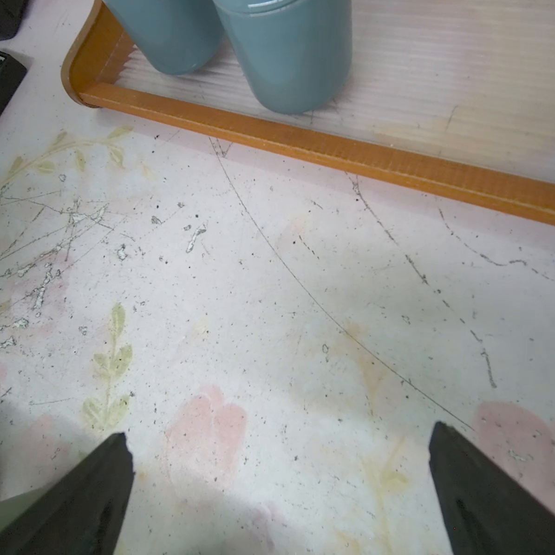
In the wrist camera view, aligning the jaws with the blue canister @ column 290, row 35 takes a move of 5 mm right and 117 mm up.
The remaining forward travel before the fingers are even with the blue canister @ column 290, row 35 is 134 mm.
